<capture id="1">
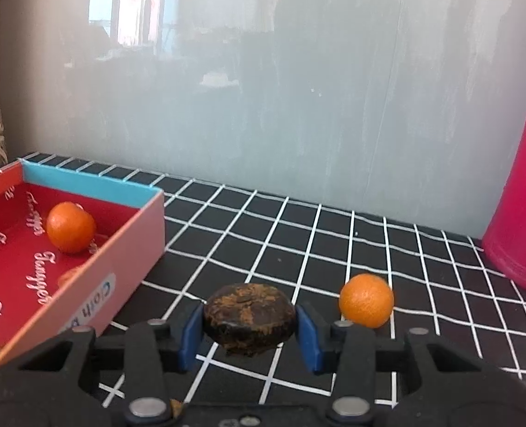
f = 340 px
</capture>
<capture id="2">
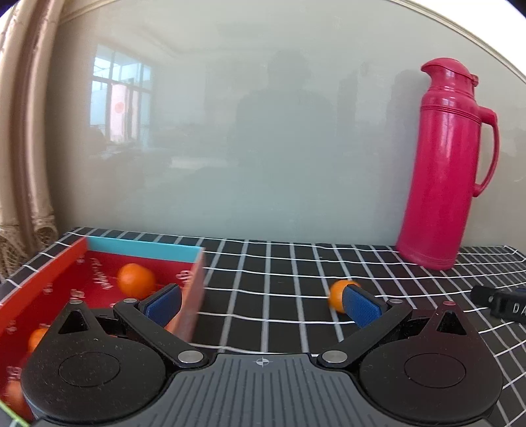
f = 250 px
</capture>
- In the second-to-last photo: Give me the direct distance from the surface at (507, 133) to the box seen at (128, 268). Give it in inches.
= 17.3
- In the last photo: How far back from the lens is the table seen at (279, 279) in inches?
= 12.9
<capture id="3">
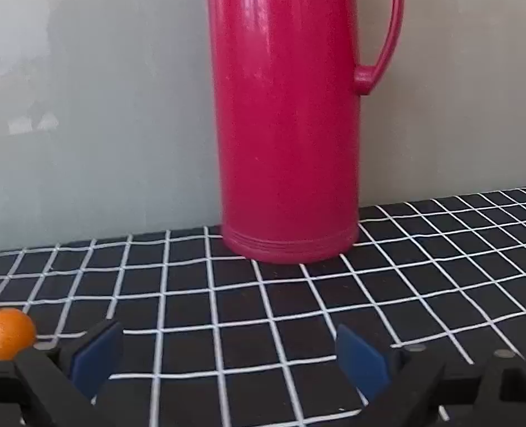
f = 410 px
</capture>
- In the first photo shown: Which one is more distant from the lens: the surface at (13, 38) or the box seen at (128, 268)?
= surface at (13, 38)
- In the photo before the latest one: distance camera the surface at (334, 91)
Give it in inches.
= 15.0
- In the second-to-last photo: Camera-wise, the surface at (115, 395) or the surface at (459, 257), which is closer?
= surface at (115, 395)
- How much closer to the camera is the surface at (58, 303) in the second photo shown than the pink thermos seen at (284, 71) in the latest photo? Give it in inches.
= 4.6
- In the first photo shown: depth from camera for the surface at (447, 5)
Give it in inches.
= 11.9
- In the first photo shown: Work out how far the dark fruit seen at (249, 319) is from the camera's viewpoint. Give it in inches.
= 4.7
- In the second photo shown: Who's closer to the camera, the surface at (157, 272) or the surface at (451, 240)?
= surface at (157, 272)
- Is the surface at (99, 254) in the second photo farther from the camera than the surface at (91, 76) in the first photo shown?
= nope
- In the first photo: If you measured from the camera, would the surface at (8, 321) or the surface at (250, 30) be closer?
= surface at (8, 321)
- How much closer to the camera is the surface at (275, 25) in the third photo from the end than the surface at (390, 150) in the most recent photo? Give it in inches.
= 4.3
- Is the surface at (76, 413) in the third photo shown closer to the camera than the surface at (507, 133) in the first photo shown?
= yep
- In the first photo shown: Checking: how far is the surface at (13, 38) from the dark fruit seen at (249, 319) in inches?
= 25.5
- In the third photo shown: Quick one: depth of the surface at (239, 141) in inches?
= 13.7
